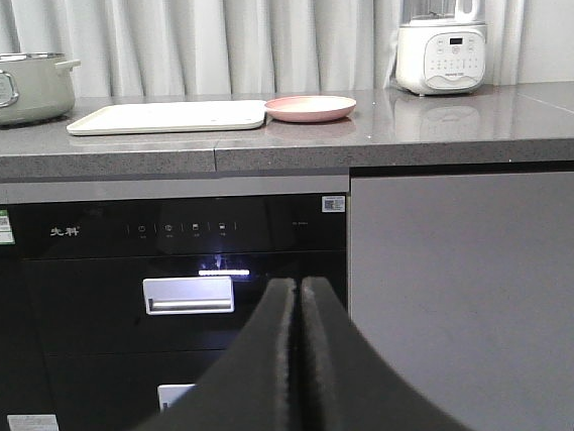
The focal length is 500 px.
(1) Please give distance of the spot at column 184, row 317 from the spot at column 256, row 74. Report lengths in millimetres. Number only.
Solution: 756
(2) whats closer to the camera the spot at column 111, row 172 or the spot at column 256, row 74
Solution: spot at column 111, row 172
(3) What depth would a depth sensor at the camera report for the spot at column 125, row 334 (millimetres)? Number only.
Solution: 995
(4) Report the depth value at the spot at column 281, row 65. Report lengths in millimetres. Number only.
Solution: 1421
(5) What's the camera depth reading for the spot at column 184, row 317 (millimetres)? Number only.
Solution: 978
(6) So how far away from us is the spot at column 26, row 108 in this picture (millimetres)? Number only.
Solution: 1042
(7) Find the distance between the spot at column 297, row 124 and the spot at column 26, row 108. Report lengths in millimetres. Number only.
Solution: 559
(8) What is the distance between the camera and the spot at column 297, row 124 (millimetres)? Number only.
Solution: 984
